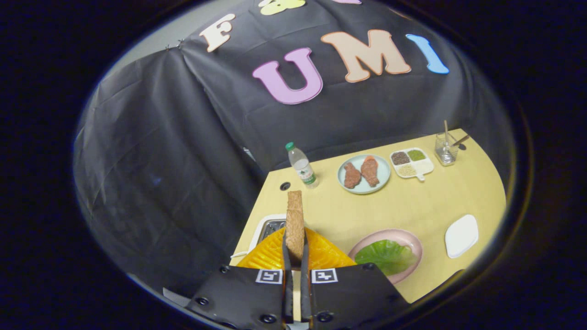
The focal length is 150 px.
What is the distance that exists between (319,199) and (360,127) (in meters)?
0.463

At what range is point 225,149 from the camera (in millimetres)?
767

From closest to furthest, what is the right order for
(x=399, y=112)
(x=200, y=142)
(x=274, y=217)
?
1. (x=274, y=217)
2. (x=399, y=112)
3. (x=200, y=142)

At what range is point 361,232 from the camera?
0.373 m

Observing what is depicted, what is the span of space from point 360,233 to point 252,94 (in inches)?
32.52

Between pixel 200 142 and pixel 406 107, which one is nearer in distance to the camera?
pixel 406 107

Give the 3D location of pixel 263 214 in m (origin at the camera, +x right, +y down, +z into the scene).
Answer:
(-0.146, 0.212, 0.600)

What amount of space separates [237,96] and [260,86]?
0.149 m

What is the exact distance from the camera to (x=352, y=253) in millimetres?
309

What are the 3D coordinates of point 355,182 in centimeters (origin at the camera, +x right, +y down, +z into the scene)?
(21.0, 4.6, 51.6)

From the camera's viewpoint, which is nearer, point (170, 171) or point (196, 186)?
point (170, 171)

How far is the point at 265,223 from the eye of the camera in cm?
33.9

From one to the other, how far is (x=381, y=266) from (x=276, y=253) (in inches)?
12.72

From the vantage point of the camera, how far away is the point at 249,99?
0.677 m

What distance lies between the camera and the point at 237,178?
826 millimetres

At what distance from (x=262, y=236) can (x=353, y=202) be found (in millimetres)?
319

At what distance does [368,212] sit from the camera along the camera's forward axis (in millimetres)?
417

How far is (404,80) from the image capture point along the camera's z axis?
16.82 inches

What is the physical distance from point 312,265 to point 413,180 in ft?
1.729

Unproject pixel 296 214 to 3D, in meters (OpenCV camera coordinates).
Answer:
(-0.001, 0.042, 0.122)

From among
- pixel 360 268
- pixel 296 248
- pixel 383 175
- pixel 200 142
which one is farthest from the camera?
pixel 200 142

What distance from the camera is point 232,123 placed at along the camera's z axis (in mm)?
759
